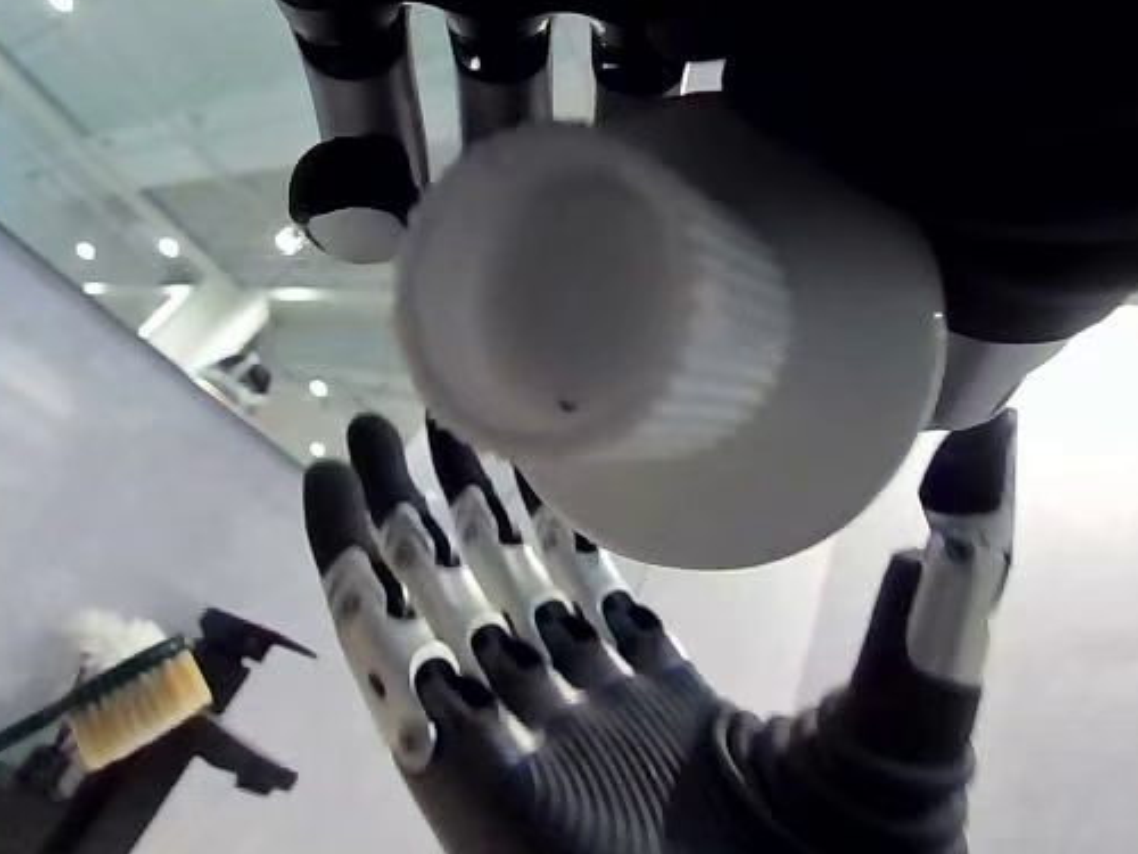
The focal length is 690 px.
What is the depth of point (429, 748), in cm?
14.4
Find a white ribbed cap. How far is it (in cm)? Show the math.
Pixel: (647, 345)
Edge pixels: (397, 292), (786, 292)
Size in pixels = 786 - 397 = 389 px
Actual size ≈ 3.9 cm
Distance = focal length * actual size / size in pixels = 690 * 3.9 / 389 = 6.9 cm
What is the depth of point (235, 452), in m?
0.67
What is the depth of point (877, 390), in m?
0.07
